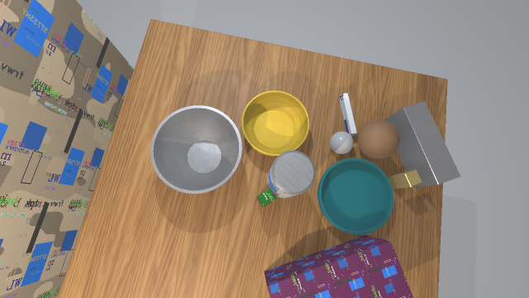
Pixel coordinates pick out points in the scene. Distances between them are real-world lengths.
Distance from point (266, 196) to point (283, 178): 65 mm
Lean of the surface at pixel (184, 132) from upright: 34 deg
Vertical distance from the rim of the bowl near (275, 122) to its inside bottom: 40 mm
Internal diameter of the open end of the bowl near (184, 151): 139 mm
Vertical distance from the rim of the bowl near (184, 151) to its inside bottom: 74 mm
